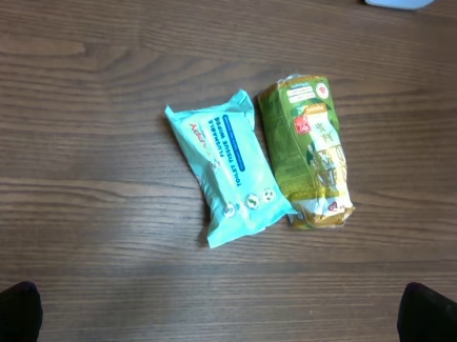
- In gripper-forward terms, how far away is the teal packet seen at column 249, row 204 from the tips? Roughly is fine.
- It's 18 centimeters.
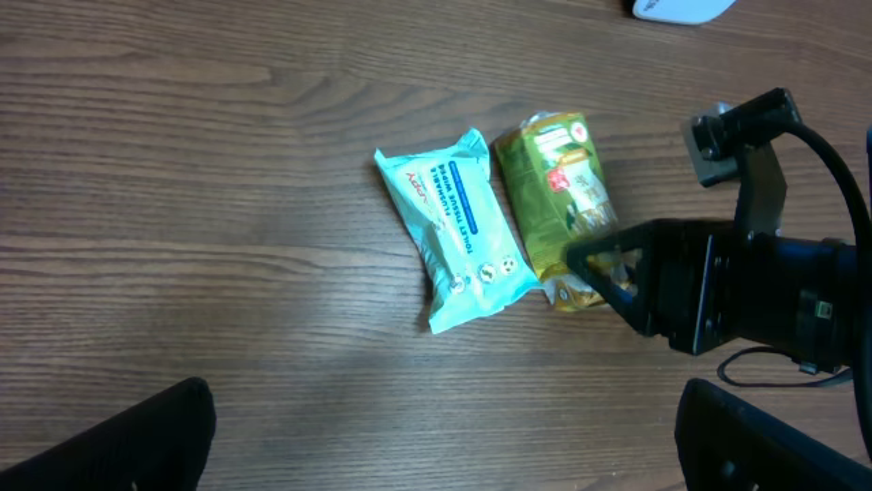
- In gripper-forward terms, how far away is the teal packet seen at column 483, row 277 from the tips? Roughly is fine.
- It's 18 centimeters.
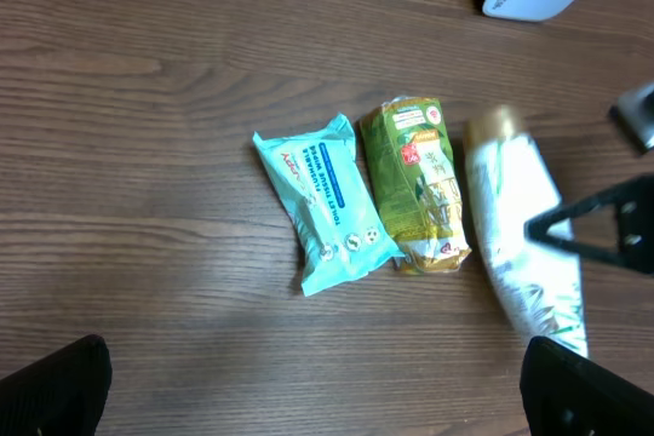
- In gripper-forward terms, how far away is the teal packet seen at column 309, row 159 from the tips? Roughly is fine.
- It's 21 centimeters.
